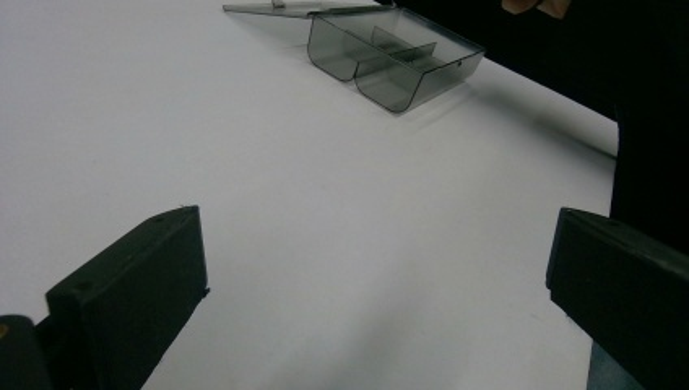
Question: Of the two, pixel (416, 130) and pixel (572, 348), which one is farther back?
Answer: pixel (416, 130)

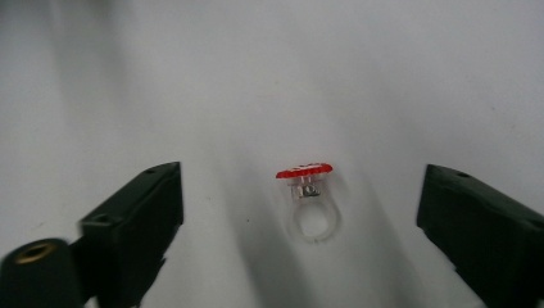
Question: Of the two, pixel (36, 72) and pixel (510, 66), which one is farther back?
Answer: pixel (36, 72)

